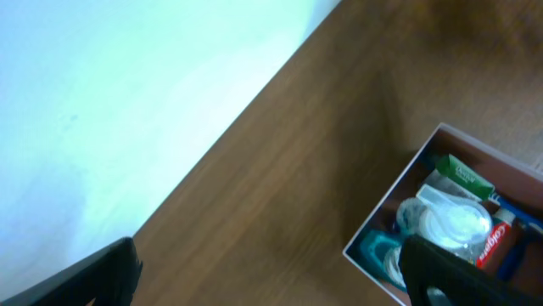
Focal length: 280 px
Check whether the distance from the camera to the surface at (275, 41) is below 10 in.
[A] No
[B] Yes
A
Please give distance of the surface at (195, 259) from the surface at (288, 283).
[A] 24 in
[B] 3 in
[C] 6 in
[D] 12 in
C
The surface at (200, 40) and the surface at (372, 116): which of them is farther from the lens?
[A] the surface at (372, 116)
[B] the surface at (200, 40)
A
At what distance from the camera does the surface at (239, 18) appear?
[A] 50 in
[B] 15 in
[C] 92 in
[D] 27 in
B
Please tell me the depth of the surface at (195, 259) as seen from the camera.
[A] 17 in
[B] 9 in
[C] 33 in
A
